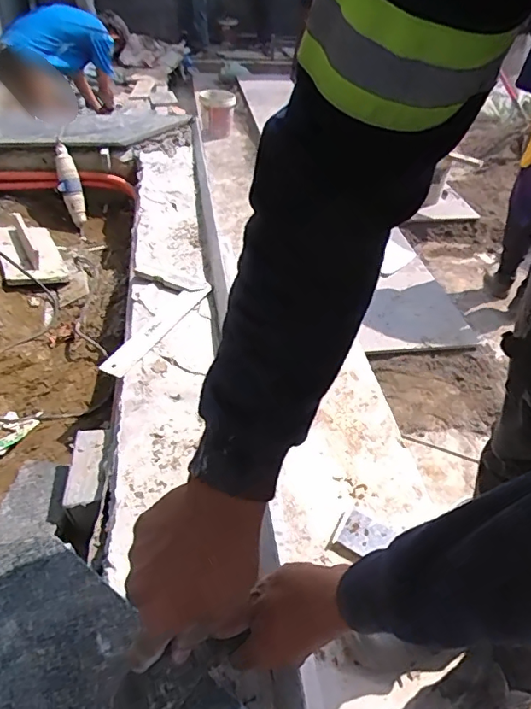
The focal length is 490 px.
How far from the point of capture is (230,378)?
302 millimetres

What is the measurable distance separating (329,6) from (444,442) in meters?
1.91

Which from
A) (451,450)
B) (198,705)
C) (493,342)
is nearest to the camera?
(198,705)

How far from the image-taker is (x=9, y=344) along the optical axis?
944 millimetres

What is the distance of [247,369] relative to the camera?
299mm

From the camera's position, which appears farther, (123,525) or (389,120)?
(123,525)

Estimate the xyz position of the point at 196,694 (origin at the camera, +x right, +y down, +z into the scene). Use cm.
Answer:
(-5.5, 27.0, 39.0)

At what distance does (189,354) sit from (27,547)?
1.137ft

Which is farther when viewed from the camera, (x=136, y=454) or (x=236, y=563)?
(x=136, y=454)

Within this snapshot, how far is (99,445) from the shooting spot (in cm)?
66.5

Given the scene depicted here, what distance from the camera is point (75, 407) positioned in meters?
0.81

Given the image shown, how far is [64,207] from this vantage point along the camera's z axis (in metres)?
1.41

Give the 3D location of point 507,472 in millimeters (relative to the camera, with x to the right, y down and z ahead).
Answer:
(323, 158, 656)

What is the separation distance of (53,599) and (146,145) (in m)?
1.27

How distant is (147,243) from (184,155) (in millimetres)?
480

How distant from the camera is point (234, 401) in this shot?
301 mm

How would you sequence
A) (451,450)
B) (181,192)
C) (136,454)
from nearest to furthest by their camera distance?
1. (136,454)
2. (181,192)
3. (451,450)

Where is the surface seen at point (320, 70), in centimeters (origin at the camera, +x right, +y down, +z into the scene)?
(2.7, -14.0, 24.3)

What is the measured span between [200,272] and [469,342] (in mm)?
1795

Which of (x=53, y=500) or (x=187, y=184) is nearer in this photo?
(x=53, y=500)

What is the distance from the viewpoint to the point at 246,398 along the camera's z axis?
300mm

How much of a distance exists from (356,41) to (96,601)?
1.519 feet

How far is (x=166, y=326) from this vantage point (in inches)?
31.04
